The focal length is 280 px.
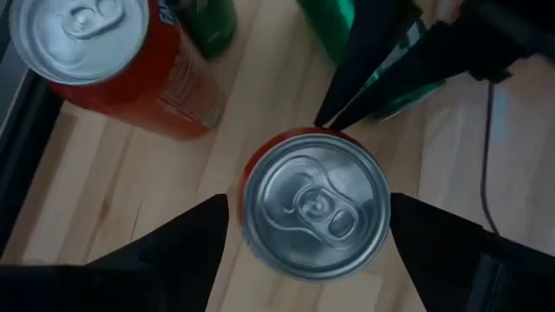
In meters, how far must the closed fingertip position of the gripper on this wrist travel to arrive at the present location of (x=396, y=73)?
0.068

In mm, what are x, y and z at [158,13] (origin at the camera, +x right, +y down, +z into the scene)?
(-50, -60, 114)

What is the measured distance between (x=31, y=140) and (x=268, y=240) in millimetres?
226

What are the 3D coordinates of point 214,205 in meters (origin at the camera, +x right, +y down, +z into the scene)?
(-0.022, 0.016, 0.093)

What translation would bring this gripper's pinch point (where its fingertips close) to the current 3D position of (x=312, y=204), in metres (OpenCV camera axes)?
(0.002, -0.003, -0.007)

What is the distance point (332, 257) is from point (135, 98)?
4.14 inches

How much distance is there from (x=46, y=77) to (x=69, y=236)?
170 mm

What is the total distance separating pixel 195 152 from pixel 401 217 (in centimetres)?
17.3

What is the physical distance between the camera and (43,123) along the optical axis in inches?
8.73

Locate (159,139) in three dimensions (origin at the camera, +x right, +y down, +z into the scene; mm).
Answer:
(-98, -16, 228)

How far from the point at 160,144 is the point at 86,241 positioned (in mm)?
98

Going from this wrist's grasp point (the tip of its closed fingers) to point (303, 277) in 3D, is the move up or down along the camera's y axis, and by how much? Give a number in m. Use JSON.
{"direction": "down", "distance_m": 0.024}

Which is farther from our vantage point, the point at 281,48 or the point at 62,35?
the point at 281,48

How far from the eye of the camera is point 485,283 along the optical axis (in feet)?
0.202

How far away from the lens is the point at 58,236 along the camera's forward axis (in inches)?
8.79

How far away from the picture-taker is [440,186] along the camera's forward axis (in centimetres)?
22.0

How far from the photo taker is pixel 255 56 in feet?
0.757

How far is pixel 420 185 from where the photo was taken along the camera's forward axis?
8.69 inches

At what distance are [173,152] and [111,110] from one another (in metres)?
0.104

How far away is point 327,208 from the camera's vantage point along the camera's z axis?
102 millimetres

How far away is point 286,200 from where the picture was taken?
0.339 feet

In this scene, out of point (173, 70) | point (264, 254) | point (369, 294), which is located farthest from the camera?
point (369, 294)

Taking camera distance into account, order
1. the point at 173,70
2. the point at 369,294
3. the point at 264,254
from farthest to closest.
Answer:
1. the point at 369,294
2. the point at 173,70
3. the point at 264,254

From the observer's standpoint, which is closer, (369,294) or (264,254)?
(264,254)

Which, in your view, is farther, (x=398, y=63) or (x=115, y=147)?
(x=115, y=147)

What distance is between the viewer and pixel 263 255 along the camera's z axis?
0.333ft

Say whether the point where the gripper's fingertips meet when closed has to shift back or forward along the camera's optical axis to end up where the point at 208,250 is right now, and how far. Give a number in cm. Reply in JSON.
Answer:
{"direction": "back", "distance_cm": 2.5}
